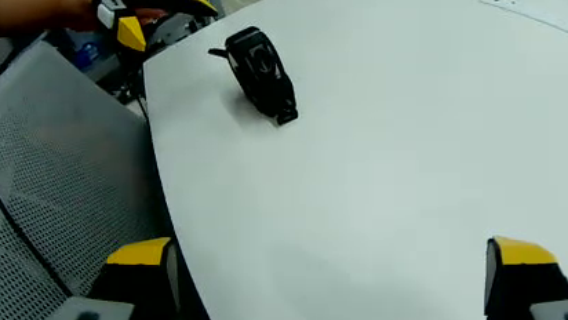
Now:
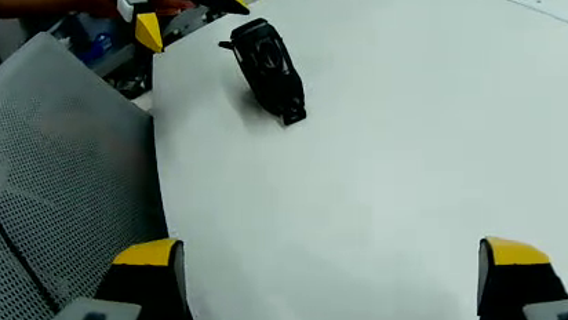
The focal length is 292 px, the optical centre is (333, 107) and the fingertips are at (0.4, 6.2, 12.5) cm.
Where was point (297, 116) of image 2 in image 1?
[290, 116]
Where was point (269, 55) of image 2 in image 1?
[263, 61]
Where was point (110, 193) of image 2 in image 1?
[113, 196]
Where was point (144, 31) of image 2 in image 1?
[127, 32]
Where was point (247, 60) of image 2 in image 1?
[242, 66]
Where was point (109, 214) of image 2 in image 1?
[113, 216]
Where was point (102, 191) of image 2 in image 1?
[105, 194]
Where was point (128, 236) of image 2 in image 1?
[135, 236]
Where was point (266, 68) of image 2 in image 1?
[260, 73]
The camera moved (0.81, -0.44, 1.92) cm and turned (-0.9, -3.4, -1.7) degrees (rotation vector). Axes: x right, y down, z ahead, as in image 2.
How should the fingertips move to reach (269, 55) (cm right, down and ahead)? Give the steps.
In image 1: (263, 61)
Lens distortion: small
Corrected for the turn = (263, 61) rotated by (0.9, 3.4, 1.7) degrees = (282, 55)
Shift in x = 282 - 269 = 13 px
Pixels from centre = 282 - 333 = -51 px
Depth = (focal length × move right - pixels from centre × move ahead) / shift = (292 × 0.81 - (-51) × 1.92) / 13 = (236.52 - (-97.92)) / 13 = 334.44 / 13 = 25.7 cm
Right of the camera ≈ -5.8 cm
Down from the camera ≈ -4.7 cm
Offset = (right, down, depth) - fingertips = (-5.8, -4.7, 25.7) - (0.4, 6.2, 12.5) = (-6.2, -10.9, 13.2) cm
If I closed now, would that point be between the fingertips? no
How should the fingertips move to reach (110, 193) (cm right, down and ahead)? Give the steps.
In image 1: (113, 196)
Lens distortion: too large to triangulate
Estimated depth ≈ 19.6 cm
Right of the camera ≈ -19.8 cm
Down from the camera ≈ 7.7 cm
Offset = (right, down, depth) - fingertips = (-19.8, 7.7, 19.6) - (0.4, 6.2, 12.5) = (-20.2, 1.5, 7.1) cm
If I closed now, would that point be between the fingertips? no
